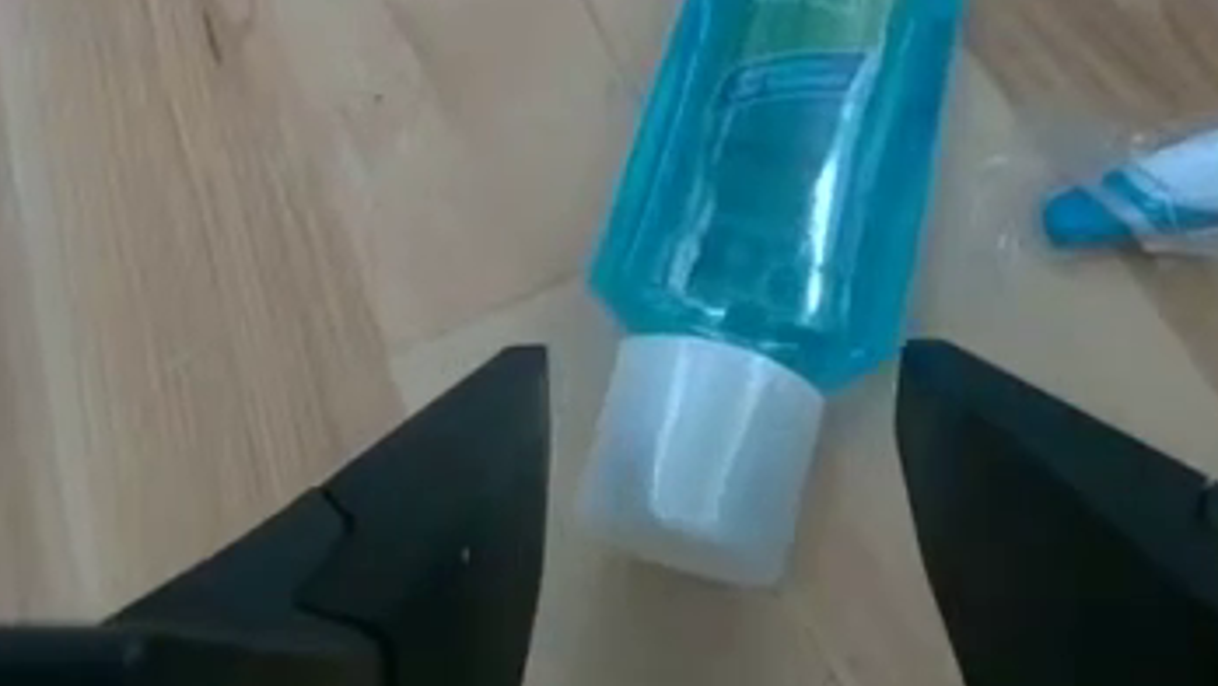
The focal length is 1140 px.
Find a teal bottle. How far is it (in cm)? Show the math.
Pixel: (761, 236)
Endpoints: (629, 165), (916, 257)
Apparent size = sqrt((916 - 629)^2 + (257 - 165)^2) = 301 px
True size: about 3.4 cm
Depth = focal length * true size / apparent size = 1140 * 3.4 / 301 = 12.9 cm
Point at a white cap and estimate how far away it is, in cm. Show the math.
Pixel: (708, 432)
Endpoints: (674, 564), (731, 347)
Apparent size = sqrt((731 - 674)^2 + (564 - 347)^2) = 224 px
True size: about 2.2 cm
Depth = focal length * true size / apparent size = 1140 * 2.2 / 224 = 11.2 cm
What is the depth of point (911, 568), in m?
0.124
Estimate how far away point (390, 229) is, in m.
0.153
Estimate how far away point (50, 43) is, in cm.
17.8
